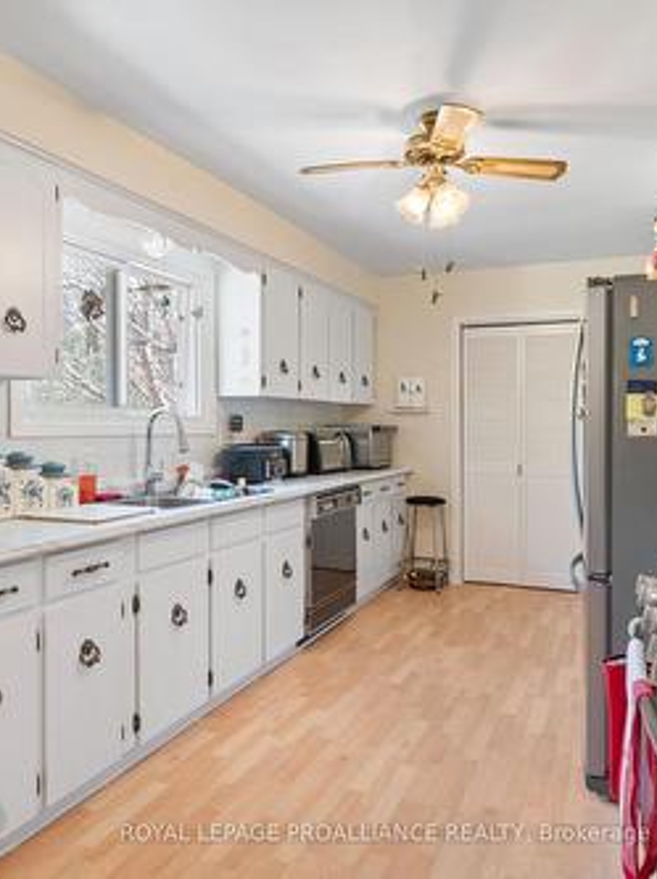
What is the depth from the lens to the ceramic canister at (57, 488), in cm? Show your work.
Edge pixels: (58, 461), (58, 509)
True size parallel to the image plane ≈ 17.7 cm
Apparent size = 509 - 461 = 48 px
Focal length ≈ 640 px
Distance = focal length · true size / apparent size = 640 · 17.7 / 48 = 236.0 cm
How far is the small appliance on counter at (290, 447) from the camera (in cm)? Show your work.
Edge pixels: (257, 441), (309, 441)
True size parallel to the image plane ≈ 32.8 cm
Apparent size = 309 - 257 = 52 px
Distance = focal length · true size / apparent size = 640 · 32.8 / 52 = 403.7 cm
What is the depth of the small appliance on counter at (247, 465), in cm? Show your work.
Edge pixels: (215, 463), (287, 463)
True size parallel to the image plane ≈ 40.4 cm
Apparent size = 287 - 215 = 72 px
Distance = focal length · true size / apparent size = 640 · 40.4 / 72 = 359.1 cm
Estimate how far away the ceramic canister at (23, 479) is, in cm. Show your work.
Edge pixels: (21, 451), (31, 513)
True size parallel to the image plane ≈ 22.6 cm
Apparent size = √((31 - 21)² + (513 - 451)²) = 63 px
Distance = focal length · true size / apparent size = 640 · 22.6 / 63 = 229.6 cm
